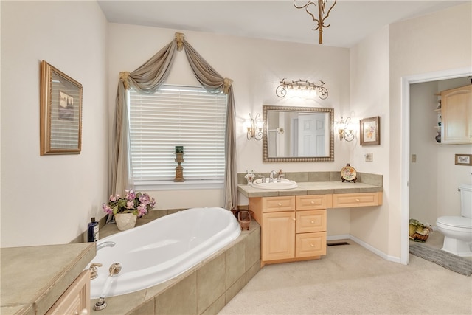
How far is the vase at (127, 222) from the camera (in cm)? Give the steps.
Opposite edges: (114, 219), (137, 219)
Physical span ≈ 22.2 cm
Apparent span = 137 - 114 = 23 px
Focal length ≈ 230 px
Depth = focal length · physical span / apparent span = 230 · 22.2 / 23 = 222.0 cm
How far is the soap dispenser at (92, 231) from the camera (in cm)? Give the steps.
Opposite edges: (93, 217), (92, 242)
Physical span ≈ 21.0 cm
Apparent span = √((93 - 92)² + (242 - 217)²) = 25 px
Depth = focal length · physical span / apparent span = 230 · 21.0 / 25 = 193.2 cm
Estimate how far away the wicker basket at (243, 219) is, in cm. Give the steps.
Opposite edges: (244, 210), (244, 230)
Physical span ≈ 21.7 cm
Apparent span = 230 - 210 = 20 px
Depth = focal length · physical span / apparent span = 230 · 21.7 / 20 = 249.6 cm
